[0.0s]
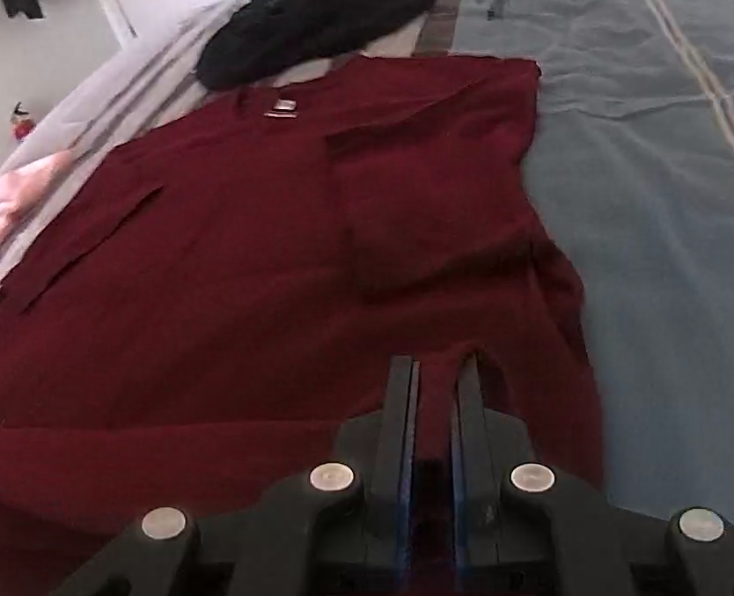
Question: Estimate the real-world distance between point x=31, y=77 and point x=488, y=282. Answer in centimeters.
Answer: It's about 256.4 cm.

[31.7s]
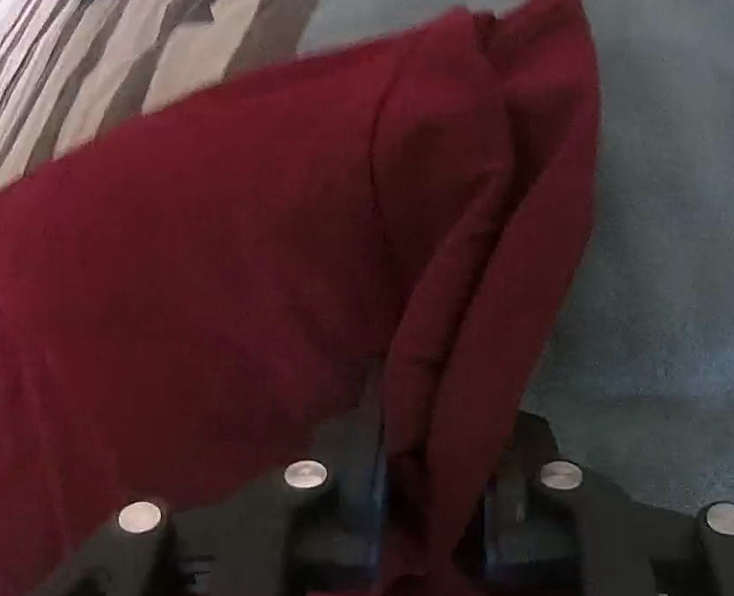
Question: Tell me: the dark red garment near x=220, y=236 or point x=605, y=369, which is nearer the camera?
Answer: Closer: point x=605, y=369

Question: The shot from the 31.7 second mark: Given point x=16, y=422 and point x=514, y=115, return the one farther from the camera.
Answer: Probably point x=16, y=422.

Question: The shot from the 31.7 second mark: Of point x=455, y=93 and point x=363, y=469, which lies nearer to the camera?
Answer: Looks like point x=363, y=469.

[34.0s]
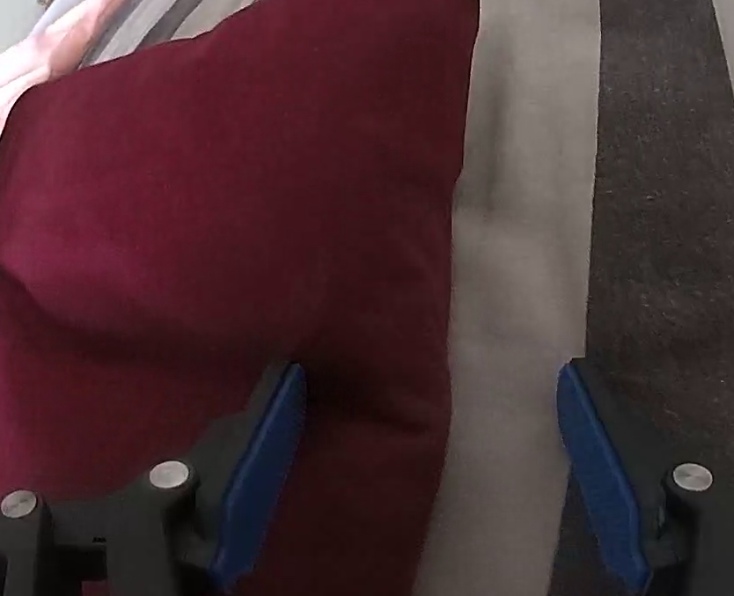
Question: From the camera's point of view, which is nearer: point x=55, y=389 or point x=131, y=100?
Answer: It's point x=55, y=389.

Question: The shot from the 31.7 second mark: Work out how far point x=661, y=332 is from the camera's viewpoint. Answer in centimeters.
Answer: The camera is 11.9 cm from point x=661, y=332.

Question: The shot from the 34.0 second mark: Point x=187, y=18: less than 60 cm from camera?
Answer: yes

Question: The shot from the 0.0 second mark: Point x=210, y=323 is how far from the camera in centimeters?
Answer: I'd estimate 32.7 cm.

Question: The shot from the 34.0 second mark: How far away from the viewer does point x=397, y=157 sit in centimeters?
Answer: Its depth is about 13.6 cm.

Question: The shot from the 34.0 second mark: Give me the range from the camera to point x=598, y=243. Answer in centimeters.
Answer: About 12.7 cm from the camera.

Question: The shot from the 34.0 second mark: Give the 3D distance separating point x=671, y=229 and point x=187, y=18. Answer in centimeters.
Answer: Looks like 32.6 cm.

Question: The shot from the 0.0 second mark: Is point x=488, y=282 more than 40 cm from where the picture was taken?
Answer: no

